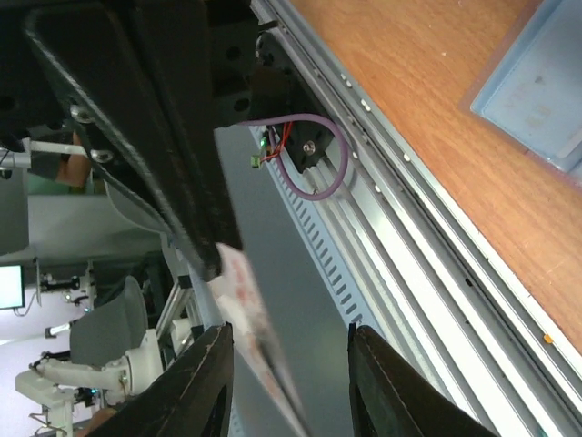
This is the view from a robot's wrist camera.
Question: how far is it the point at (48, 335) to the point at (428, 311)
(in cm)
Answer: 390.8 cm

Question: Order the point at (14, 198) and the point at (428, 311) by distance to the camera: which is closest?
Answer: The point at (428, 311)

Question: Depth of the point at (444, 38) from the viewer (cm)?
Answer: 26.2 cm

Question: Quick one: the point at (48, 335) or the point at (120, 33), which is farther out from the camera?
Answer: The point at (48, 335)

